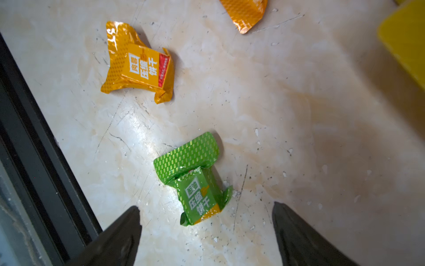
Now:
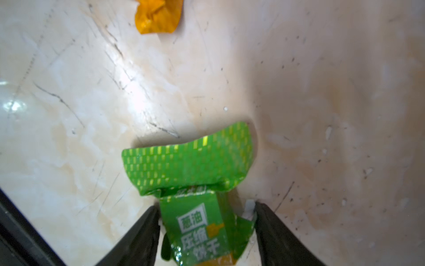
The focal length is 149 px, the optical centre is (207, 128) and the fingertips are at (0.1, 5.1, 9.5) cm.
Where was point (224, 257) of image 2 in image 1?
[214, 207]
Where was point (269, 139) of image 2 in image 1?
[226, 141]
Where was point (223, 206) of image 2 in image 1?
[207, 176]
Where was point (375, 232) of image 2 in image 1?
[317, 195]
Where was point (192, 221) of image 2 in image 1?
[192, 188]
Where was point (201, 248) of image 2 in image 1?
[200, 205]
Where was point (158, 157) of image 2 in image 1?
[171, 156]
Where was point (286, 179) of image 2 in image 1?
[242, 163]
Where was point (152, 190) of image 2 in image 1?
[170, 179]
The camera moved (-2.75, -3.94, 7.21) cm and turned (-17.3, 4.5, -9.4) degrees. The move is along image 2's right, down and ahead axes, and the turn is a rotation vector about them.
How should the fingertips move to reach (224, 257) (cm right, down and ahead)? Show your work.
Same point in image 1: (214, 207)
Lens distortion: small
Without the rotation = (214, 207) rotated by (17.3, -4.5, 9.4) degrees = (194, 155)
Disparity in y = 155 - 257 = -102 px
Pixels from centre = 155 - 128 = 27 px
Depth = (focal length · move down - pixels from centre · move ahead) / disparity = (149 · (-3.94) - 27 · 7.21) / (-102) = (-587.06 - 194.67) / (-102) = -781.73 / (-102) = 7.7 cm
Right of the camera ≈ 0.9 cm
Down from the camera ≈ 6.2 cm
Offset = (right, down, depth) - fingertips = (0.9, 6.2, 7.7) - (0.1, 5.1, 9.5) = (0.8, 1.1, -1.8) cm
Between the fingers? yes
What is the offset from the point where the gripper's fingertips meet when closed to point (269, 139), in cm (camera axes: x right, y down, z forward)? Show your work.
Same point in image 1: (226, 141)
Lens distortion: small
Without the rotation = (226, 141) rotated by (17.3, -4.5, 9.4) degrees = (216, 98)
Disparity in x = 216 - 269 = -53 px
Pixels from centre = 216 - 207 = 9 px
Depth = (focal length · move right - pixels from centre · move ahead) / disparity = (149 · (-2.75) - 9 · 7.21) / (-53) = (-409.75 - 64.89) / (-53) = -474.64 / (-53) = 9.0 cm
Right of the camera = (x - centre x) · depth / focal length = (269 - 207) · 9.0 / 149 = 3.7 cm
Down from the camera = (y - centre y) · depth / focal length = (139 - 128) · 9.0 / 149 = 0.7 cm
Offset = (right, down, depth) - fingertips = (3.7, 0.7, 9.0) - (0.1, 5.1, 9.5) = (3.6, -4.4, -0.5) cm
Between the fingers? no
